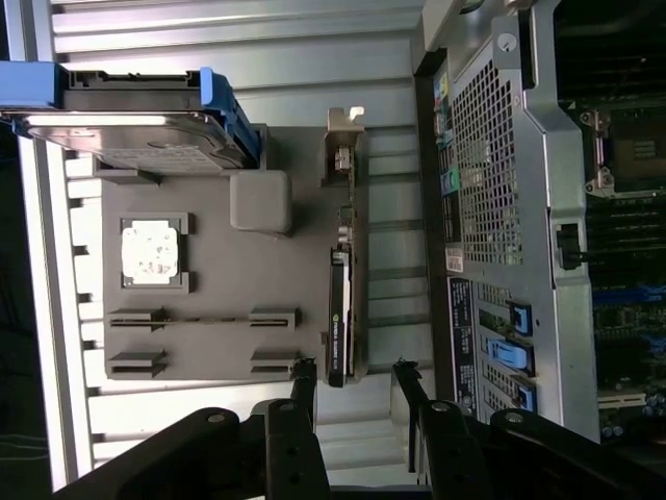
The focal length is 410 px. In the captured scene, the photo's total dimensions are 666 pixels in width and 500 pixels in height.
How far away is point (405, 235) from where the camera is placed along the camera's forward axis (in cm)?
34.3

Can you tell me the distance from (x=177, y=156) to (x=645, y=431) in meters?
0.41

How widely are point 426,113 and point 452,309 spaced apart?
158 mm

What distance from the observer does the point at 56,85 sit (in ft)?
0.59

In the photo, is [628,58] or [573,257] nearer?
[573,257]

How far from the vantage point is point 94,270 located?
1.118ft

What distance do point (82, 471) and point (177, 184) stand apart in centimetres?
25.6

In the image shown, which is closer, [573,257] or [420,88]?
[573,257]

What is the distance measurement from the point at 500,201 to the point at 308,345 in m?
0.19

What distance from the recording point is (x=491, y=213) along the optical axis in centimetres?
23.6

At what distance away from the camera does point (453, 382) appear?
330 mm

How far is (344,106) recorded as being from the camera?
34.0 centimetres

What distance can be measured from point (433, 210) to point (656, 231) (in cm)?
18.0

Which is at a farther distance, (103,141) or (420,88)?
(420,88)

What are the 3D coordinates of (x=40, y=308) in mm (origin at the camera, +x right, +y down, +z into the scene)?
(-245, 45, 340)

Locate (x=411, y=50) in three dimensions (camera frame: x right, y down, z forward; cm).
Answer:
(6.6, -16.8, 33.5)

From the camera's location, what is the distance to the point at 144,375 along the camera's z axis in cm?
31.3

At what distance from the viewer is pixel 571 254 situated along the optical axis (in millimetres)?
176

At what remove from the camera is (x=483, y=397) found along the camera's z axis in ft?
1.05

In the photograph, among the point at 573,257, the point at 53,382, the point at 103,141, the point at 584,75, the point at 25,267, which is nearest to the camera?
the point at 573,257

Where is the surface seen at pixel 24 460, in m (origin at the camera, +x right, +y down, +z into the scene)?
(-0.893, 0.597, 1.178)

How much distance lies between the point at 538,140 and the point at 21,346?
141.2 cm

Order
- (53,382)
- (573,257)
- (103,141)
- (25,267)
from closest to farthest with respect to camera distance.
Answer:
(573,257) < (103,141) < (53,382) < (25,267)
